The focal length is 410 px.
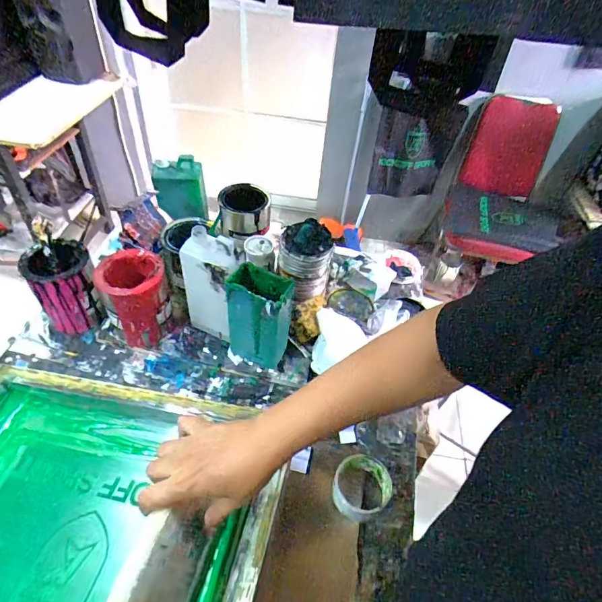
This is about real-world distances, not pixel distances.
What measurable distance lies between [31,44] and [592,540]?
2.17m

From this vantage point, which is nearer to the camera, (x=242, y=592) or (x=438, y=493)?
(x=242, y=592)

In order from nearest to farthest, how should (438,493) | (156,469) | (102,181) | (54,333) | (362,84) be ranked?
(156,469), (54,333), (438,493), (362,84), (102,181)

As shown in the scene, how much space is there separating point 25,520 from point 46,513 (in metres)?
0.02

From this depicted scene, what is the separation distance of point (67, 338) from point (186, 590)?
522mm

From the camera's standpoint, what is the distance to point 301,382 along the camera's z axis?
734 millimetres

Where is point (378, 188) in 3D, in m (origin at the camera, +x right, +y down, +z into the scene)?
(0.389, -0.564, 2.041)

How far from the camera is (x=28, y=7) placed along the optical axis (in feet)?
4.85

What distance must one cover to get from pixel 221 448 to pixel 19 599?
33.2cm

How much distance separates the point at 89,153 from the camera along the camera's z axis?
6.727 feet

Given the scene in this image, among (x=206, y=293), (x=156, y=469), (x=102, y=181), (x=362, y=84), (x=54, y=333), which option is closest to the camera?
(x=156, y=469)

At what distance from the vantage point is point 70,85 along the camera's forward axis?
179.3 centimetres

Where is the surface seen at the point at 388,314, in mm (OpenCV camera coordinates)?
(178, 28, 826)

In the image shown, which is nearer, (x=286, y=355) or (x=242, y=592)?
(x=242, y=592)

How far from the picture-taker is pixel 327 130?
7.168 ft

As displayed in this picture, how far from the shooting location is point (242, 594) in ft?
1.44

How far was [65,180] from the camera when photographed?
1.96 meters

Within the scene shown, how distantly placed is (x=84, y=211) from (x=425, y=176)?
5.698 ft

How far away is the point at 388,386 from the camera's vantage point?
0.43m

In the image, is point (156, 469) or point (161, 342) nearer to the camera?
point (156, 469)

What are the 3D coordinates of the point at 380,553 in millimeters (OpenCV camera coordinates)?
(111, 356, 575)

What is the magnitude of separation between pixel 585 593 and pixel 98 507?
0.58m

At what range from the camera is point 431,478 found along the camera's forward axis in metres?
1.51
